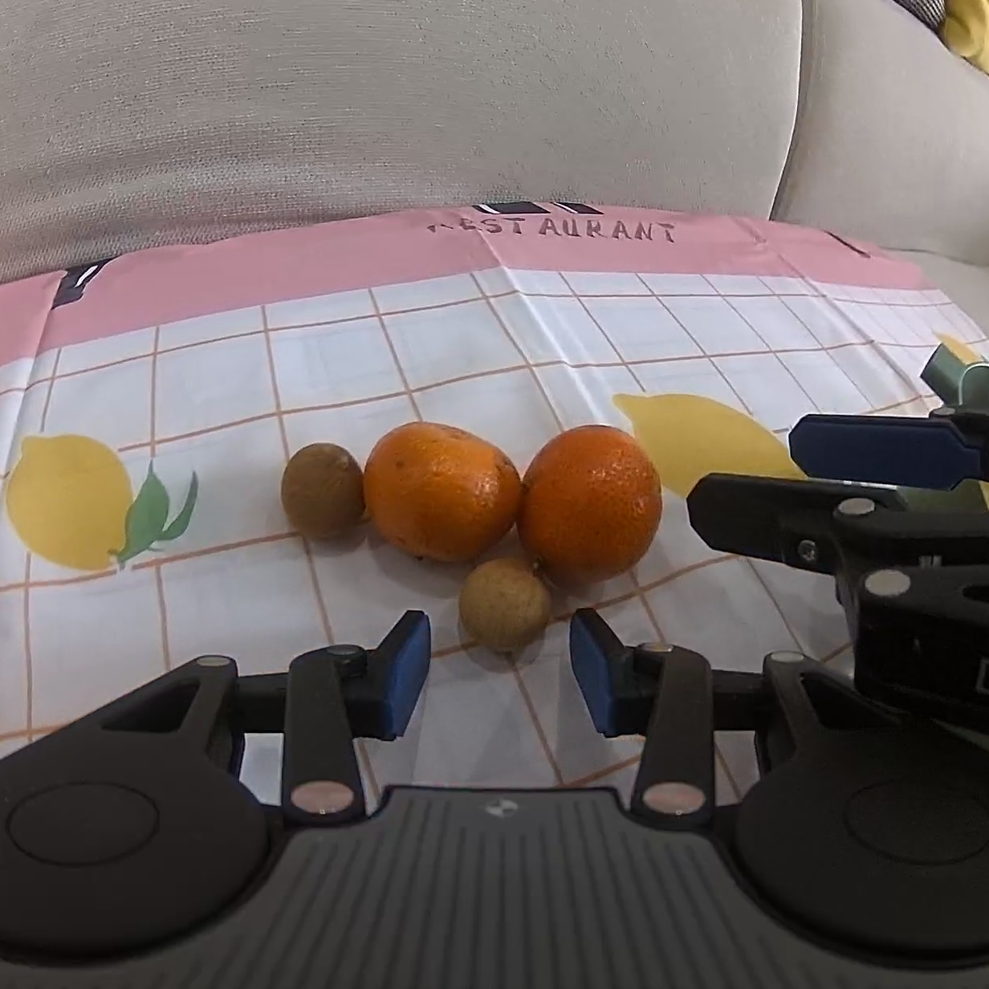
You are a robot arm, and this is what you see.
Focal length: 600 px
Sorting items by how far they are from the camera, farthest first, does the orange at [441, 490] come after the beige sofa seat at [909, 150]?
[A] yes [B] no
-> A
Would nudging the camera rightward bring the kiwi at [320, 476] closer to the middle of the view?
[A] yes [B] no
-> B
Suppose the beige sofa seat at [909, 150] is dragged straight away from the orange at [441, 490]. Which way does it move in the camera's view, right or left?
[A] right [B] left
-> A
